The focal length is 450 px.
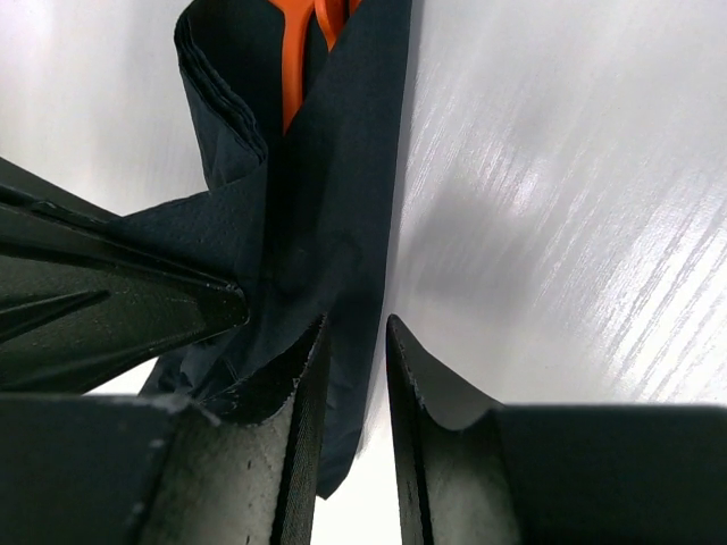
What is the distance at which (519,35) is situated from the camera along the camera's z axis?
0.128 metres

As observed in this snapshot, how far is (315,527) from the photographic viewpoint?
203mm

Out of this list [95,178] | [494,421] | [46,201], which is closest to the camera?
[494,421]

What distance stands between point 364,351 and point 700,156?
0.388 ft

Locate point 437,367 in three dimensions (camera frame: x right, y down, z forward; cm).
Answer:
(1.7, 2.2, 10.2)

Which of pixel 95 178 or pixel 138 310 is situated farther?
pixel 95 178

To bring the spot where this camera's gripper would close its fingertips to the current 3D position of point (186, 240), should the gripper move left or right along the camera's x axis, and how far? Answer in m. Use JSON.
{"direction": "left", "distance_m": 0.043}

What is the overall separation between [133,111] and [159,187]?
0.034 meters

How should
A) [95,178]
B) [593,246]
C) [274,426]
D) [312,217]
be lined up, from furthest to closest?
1. [95,178]
2. [312,217]
3. [593,246]
4. [274,426]

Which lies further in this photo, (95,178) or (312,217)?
(95,178)

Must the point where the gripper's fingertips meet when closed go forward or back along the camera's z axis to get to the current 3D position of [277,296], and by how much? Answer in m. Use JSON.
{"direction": "forward", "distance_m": 0.023}

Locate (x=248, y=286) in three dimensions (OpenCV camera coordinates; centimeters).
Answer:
(-3.4, 0.4, 12.8)

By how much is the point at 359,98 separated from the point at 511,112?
1.85 inches

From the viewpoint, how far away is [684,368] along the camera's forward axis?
129mm

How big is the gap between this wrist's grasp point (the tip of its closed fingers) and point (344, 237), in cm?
3.1

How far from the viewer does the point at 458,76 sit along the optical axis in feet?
0.450

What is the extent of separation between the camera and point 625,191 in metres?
0.126

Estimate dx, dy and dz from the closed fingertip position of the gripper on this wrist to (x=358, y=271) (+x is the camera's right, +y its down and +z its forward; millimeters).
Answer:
(0, -18, 9)

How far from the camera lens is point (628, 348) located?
0.134 m

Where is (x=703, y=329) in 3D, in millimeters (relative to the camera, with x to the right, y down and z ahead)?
(96, 16, 125)

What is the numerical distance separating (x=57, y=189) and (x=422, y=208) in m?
0.103

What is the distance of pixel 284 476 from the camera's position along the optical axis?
68 mm

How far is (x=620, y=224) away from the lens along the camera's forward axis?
12.8 centimetres

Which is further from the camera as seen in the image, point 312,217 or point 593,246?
point 312,217

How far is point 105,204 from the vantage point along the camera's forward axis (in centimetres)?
21.2

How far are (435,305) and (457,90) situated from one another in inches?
2.80

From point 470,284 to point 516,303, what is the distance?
0.052ft
